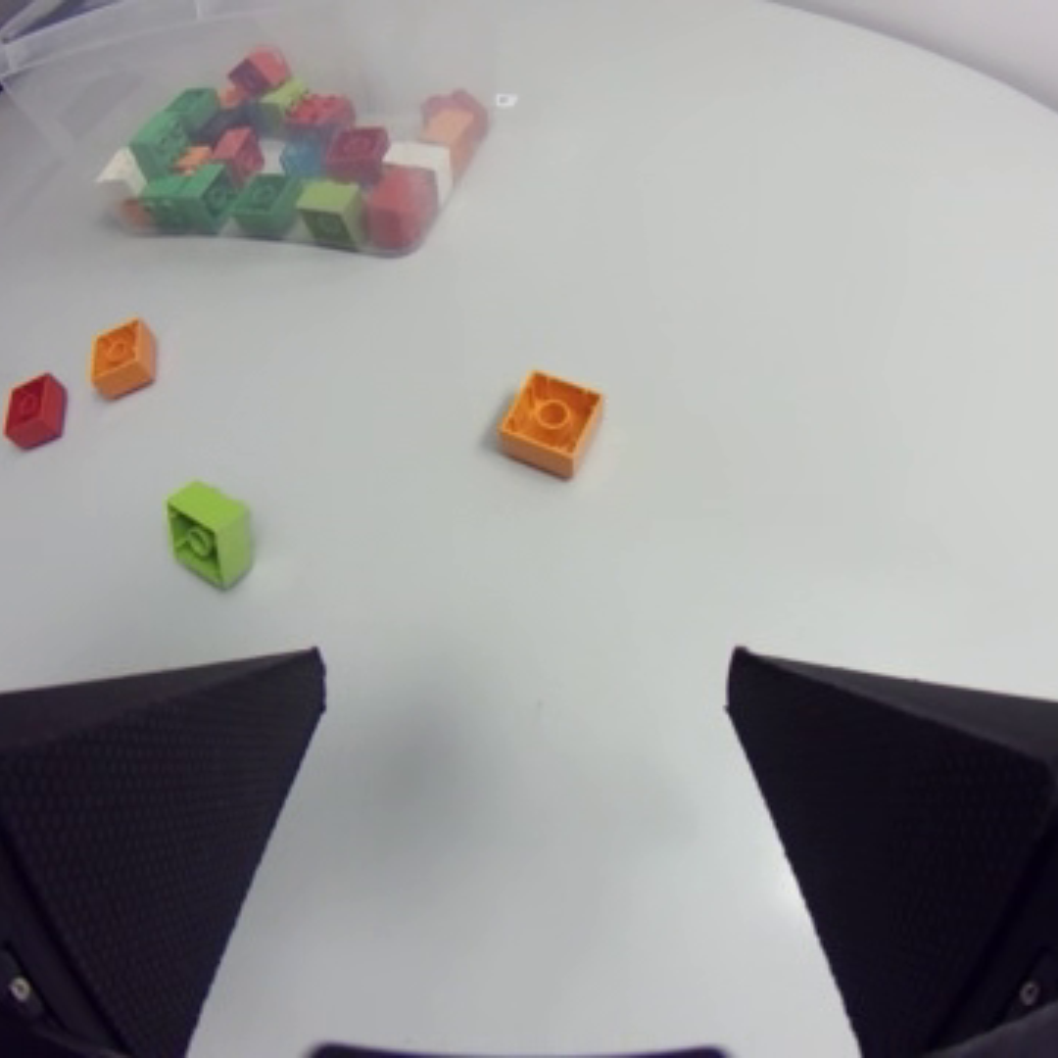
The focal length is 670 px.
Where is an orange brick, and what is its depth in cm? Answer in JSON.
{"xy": [548, 421], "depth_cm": 27.3}
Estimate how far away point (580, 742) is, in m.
0.23
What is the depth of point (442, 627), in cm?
25.1
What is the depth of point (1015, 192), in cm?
34.2
